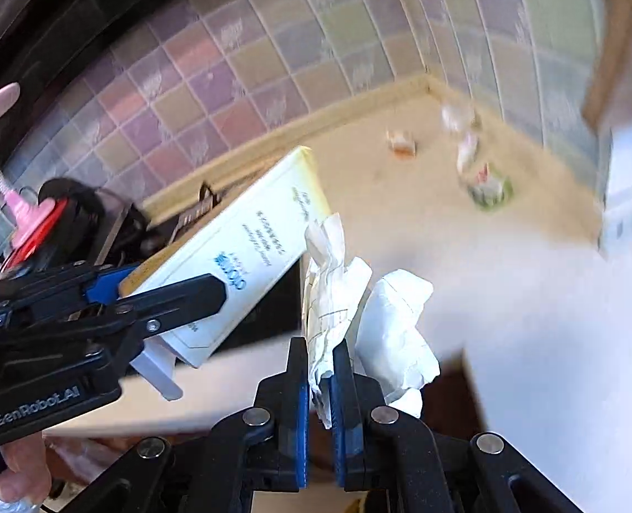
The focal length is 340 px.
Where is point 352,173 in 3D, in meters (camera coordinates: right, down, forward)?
(0.067, -0.153, 0.618)

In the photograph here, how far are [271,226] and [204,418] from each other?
0.340 meters

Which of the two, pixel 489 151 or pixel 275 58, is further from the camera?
pixel 275 58

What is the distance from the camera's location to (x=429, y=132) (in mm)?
614

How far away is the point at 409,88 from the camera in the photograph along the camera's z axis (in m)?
0.732

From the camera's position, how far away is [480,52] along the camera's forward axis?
0.438 metres

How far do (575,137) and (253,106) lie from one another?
669 mm

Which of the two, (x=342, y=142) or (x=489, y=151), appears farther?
(x=342, y=142)

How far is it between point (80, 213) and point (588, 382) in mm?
1059

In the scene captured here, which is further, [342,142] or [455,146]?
[342,142]

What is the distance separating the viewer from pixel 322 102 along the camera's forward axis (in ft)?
2.500

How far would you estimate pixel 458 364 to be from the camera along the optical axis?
1.062 ft

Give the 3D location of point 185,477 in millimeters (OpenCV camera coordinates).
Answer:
(-28, 47, 59)

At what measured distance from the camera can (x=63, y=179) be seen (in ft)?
2.508

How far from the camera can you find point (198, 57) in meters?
0.650

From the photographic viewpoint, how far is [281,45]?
0.659m

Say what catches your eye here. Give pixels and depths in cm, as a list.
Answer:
- green-red wrapper (486, 186): 45.1 cm

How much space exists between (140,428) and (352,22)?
879mm
